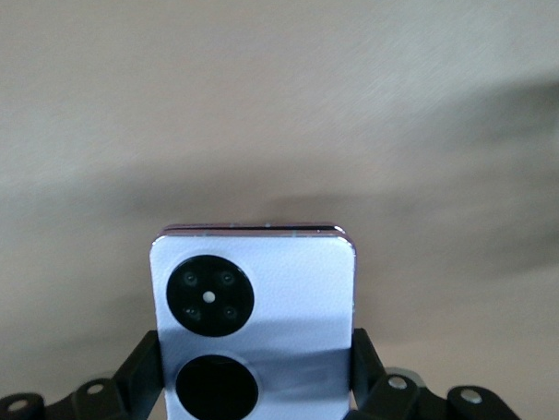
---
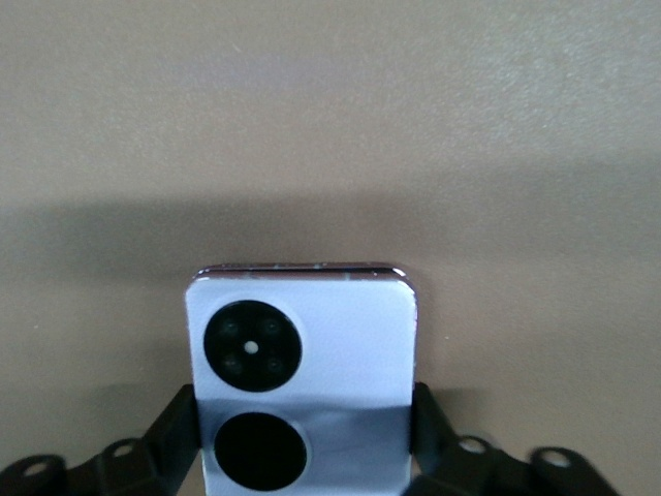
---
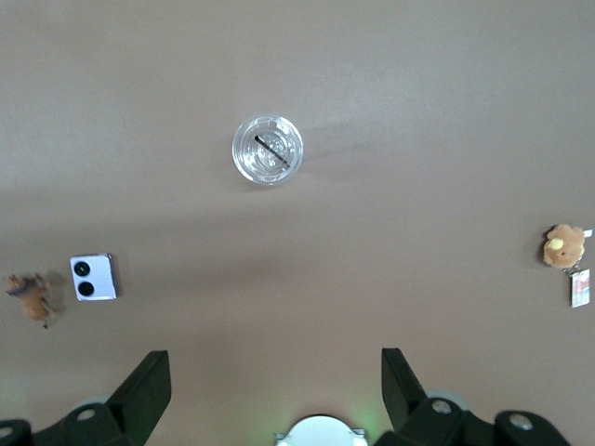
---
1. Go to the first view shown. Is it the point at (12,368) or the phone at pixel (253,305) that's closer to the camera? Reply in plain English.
Looks like the phone at pixel (253,305).
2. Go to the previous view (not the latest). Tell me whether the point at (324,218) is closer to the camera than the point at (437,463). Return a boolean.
false
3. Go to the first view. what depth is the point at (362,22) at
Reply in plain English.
I'd say 175 millimeters.
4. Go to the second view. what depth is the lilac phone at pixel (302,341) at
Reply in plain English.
Around 121 millimeters.
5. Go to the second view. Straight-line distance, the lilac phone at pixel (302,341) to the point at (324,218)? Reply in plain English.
Just about 39 millimeters.
